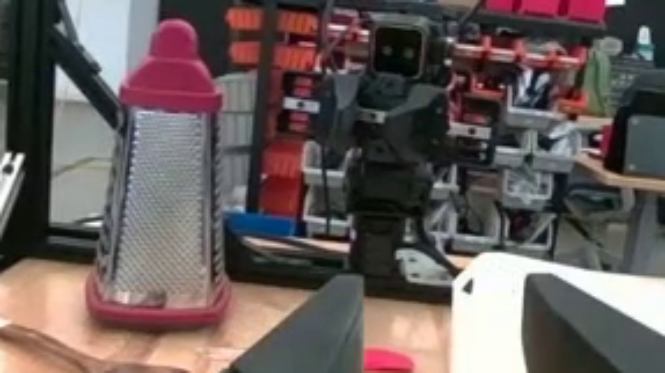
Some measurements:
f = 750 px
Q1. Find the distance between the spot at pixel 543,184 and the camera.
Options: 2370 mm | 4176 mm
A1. 2370 mm

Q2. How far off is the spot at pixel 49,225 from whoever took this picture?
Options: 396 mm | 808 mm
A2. 808 mm

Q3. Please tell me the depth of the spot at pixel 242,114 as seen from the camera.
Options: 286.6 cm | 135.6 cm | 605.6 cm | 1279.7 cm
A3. 286.6 cm

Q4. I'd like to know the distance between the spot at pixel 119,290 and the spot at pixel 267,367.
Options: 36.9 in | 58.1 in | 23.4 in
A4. 23.4 in

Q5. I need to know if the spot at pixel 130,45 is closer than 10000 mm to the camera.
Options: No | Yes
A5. Yes

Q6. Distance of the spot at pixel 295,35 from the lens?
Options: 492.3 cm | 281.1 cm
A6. 281.1 cm

